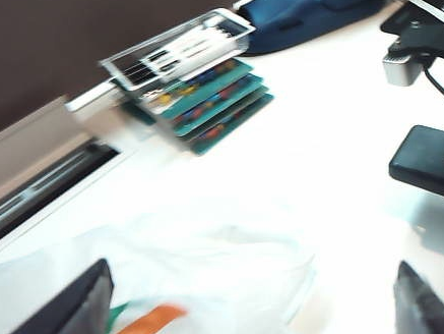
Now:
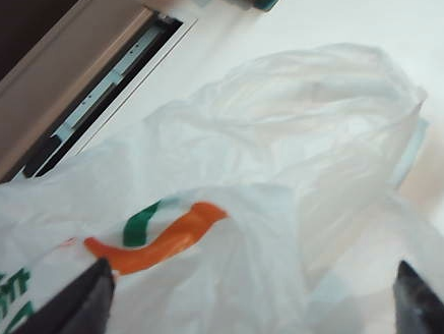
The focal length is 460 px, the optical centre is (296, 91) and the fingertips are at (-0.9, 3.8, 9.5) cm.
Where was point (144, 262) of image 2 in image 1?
out of view
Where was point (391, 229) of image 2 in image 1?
out of view
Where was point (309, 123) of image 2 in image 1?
[226, 260]
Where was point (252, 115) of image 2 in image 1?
[178, 247]
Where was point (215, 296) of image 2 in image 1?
out of view
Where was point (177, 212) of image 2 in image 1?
[141, 312]
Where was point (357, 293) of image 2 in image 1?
out of view
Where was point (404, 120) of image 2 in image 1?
[300, 267]
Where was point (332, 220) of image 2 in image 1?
out of view
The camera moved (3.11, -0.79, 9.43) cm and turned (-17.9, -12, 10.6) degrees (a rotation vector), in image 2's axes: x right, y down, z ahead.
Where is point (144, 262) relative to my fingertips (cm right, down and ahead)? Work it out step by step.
In image 1: out of view, so can't triangulate
Depth by eye: about 15.7 cm
Right of the camera = (x - centre x) * depth / focal length = (144 - 296) * 15.7 / 460 = -5.2 cm
Down from the camera = (y - centre y) * depth / focal length = (262 - 91) * 15.7 / 460 = 5.8 cm
Offset = (right, down, depth) - fingertips = (-5.2, 5.8, 15.7) - (-0.9, 3.8, 9.5) = (-4.3, 2.0, 6.2) cm
Between the fingers? no
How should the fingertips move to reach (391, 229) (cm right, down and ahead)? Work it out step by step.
In image 1: out of view, so can't triangulate
Depth by eye: about 26.6 cm
Right of the camera = (x - centre x) * depth / focal length = (391 - 296) * 26.6 / 460 = 5.5 cm
Down from the camera = (y - centre y) * depth / focal length = (229 - 91) * 26.6 / 460 = 8.0 cm
Offset = (right, down, depth) - fingertips = (5.5, 8.0, 26.6) - (-0.9, 3.8, 9.5) = (6.4, 4.2, 17.1) cm
Between the fingers? no
